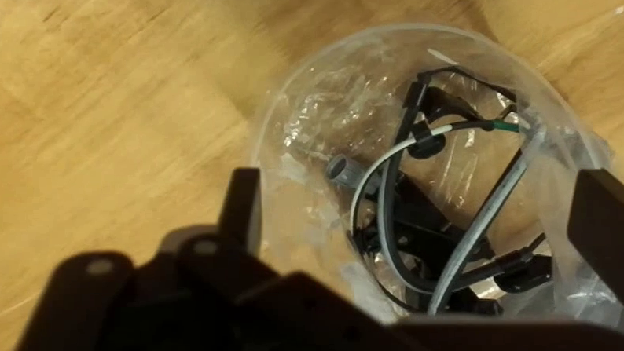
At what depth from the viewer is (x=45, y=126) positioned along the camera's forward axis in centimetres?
33.9

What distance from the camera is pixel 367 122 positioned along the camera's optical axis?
0.354 metres

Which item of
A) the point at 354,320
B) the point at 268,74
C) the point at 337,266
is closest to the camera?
the point at 354,320

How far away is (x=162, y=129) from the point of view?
13.67 inches

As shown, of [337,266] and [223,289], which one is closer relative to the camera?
[223,289]

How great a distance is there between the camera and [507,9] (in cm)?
32.8

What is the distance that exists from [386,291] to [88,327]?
318mm

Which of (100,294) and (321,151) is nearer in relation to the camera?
(100,294)

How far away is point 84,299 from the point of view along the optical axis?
0.325 ft

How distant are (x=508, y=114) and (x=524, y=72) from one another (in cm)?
2.8

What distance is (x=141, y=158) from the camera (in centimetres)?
35.6

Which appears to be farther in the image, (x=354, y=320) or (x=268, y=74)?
(x=268, y=74)

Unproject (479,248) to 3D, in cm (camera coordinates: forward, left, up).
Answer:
(38.9, -11.2, -4.9)

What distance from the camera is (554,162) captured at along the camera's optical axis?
1.178ft

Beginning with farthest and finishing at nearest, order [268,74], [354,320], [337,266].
[337,266] > [268,74] > [354,320]

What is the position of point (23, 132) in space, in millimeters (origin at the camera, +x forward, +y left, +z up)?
(340, 169, 26)

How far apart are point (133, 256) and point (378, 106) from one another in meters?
0.191

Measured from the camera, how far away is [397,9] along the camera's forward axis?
0.322 metres

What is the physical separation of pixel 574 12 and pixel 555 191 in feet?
0.367

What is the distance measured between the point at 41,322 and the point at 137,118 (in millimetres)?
262

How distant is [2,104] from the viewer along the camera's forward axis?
1.085 ft

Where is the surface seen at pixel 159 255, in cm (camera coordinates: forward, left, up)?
(12.3, 3.2, -1.7)

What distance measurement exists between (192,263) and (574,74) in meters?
0.315
